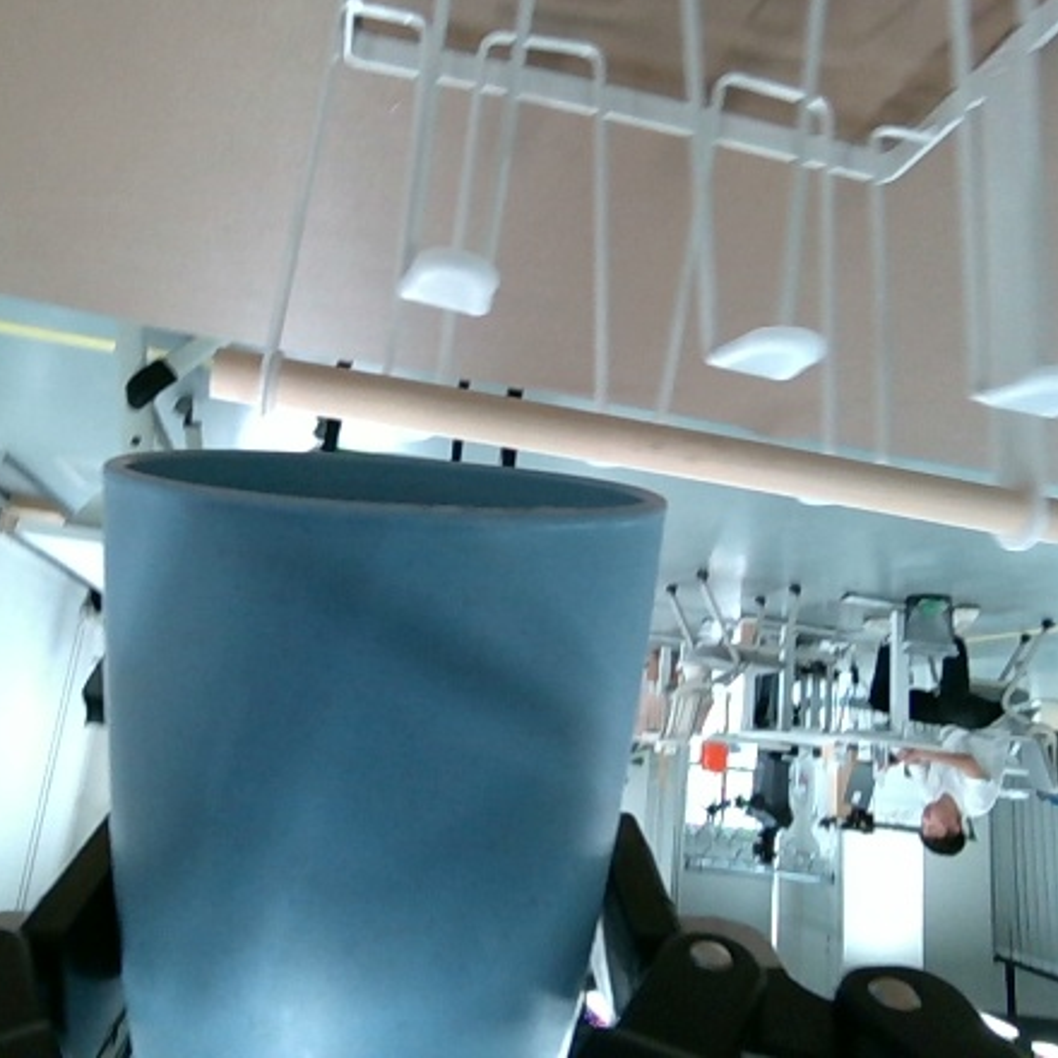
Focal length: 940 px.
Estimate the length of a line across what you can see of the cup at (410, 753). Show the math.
True size ≈ 6.4 cm
Edge pixels: (109, 753), (626, 753)
Apparent size = 626 - 109 = 517 px
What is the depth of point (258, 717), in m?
0.098
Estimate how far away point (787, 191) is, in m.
0.408
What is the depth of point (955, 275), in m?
0.459
